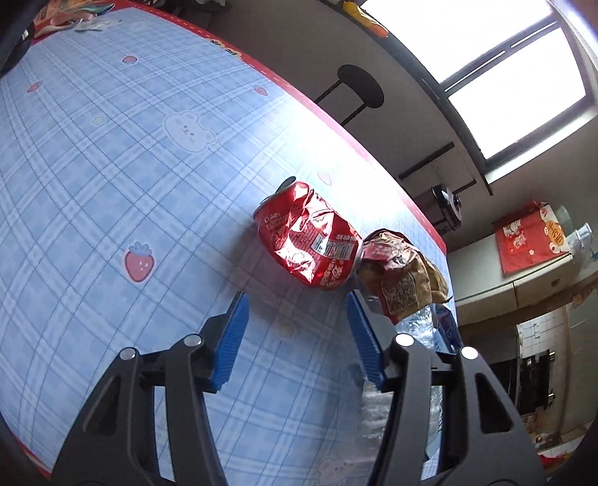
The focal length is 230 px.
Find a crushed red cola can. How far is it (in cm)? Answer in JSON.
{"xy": [310, 239], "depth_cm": 20.3}
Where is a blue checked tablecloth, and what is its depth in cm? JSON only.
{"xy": [112, 187], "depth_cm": 14.5}
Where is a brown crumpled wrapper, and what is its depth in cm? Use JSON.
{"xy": [403, 277], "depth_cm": 21.5}
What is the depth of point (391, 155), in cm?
124.6
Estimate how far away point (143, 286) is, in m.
0.140
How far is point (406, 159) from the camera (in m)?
1.236
